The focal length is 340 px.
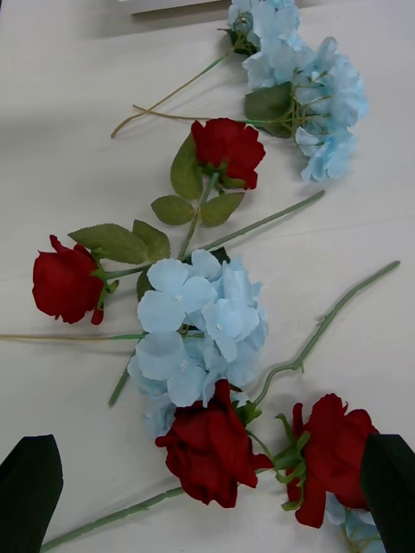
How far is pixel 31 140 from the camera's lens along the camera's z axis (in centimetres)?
47.5

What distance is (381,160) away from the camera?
1.401 ft

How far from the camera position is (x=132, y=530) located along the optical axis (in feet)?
0.945

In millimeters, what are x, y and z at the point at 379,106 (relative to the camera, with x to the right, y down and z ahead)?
(244, -236, 463)

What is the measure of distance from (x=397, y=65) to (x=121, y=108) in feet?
1.342

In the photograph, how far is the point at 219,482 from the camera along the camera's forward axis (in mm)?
249

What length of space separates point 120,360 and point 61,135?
0.334 meters

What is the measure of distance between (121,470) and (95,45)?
617 millimetres

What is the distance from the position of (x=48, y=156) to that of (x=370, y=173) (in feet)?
1.385

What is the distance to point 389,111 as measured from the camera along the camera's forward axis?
459mm

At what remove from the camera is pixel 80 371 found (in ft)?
1.127

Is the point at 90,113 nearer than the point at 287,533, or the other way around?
the point at 287,533

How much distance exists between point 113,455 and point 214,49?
0.576 meters

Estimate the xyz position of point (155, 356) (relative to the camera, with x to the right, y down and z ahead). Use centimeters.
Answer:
(-3.6, 5.9, 25.5)

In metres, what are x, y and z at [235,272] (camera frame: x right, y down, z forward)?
(0.028, -0.004, 0.295)

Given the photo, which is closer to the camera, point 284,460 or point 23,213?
point 284,460

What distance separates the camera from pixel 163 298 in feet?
0.858

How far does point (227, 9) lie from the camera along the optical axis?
1.861 ft

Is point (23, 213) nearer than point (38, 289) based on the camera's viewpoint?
No

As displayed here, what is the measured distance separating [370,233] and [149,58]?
0.430 meters

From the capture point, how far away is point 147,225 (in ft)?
1.086
